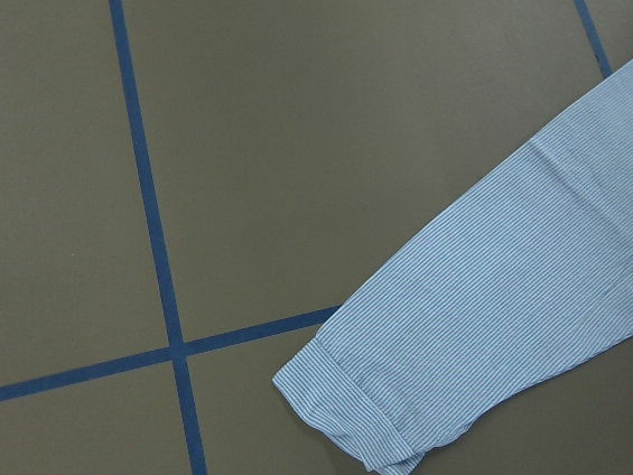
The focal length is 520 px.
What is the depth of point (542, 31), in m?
0.462
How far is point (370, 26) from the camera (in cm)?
44.6
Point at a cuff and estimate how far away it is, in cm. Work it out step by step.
Pixel: (327, 400)
Edges: (328, 436), (369, 399)
Size in the image = √((369 - 328)² + (436 - 399)²) = 55 px
True size ≈ 3.8 cm
Depth = focal length × true size / size in the image = 520 × 3.8 / 55 = 35.9 cm
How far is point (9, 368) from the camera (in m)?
0.357
